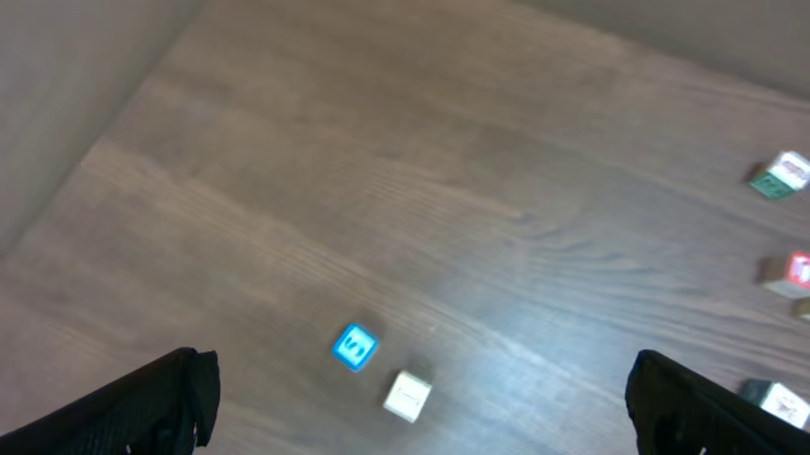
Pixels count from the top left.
Q1. Seen from the camera, which direction should I sweep my arm to get from the blue cube @ (356, 346) over to the wooden cube @ (786, 276): right or left?
1) right
2) left
A1. 1

Q2. Turn the image a quarter turn anticlockwise: which of the wooden cube @ (786, 276) or the blue cube @ (356, 346) is then nearer the right-hand edge?
1) the blue cube
2) the wooden cube
A2. 1

Q3. In a mirror-image copy of the picture, is the blue cube @ (356, 346) farther right than the wooden cube @ (786, 276)?
1) no
2) yes
A3. 2

